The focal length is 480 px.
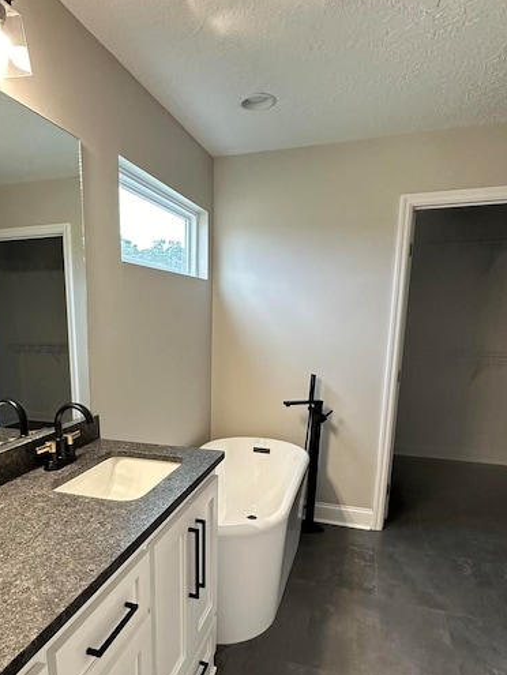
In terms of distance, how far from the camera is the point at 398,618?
228 centimetres

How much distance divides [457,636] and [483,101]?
8.44ft

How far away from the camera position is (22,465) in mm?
1442

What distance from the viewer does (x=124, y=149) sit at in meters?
2.18

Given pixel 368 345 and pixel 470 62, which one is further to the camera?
pixel 368 345

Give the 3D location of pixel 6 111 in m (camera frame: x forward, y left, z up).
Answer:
(1.50, 0.77, 0.68)

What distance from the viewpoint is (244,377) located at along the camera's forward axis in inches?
137

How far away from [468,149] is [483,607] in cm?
248

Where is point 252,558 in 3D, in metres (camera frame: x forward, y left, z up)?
(1.98, 0.01, -0.98)

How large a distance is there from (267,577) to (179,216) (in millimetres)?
2193

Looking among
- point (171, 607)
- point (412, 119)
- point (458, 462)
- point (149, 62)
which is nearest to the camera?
point (171, 607)

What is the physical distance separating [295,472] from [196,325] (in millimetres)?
1132

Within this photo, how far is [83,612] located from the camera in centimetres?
83

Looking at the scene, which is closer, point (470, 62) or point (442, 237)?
point (470, 62)

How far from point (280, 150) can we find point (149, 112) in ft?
3.74

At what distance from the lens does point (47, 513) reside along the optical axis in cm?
115

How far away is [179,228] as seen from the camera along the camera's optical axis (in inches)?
123

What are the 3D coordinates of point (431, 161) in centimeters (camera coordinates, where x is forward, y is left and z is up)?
(314, -98, 96)

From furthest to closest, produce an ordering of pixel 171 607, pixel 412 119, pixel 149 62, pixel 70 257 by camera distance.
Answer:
pixel 412 119 > pixel 149 62 > pixel 70 257 > pixel 171 607

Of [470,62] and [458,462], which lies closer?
[470,62]

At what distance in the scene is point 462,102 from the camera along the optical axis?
276cm

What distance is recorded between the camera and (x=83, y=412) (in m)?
1.78

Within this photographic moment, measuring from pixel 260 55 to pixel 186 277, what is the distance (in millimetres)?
1184
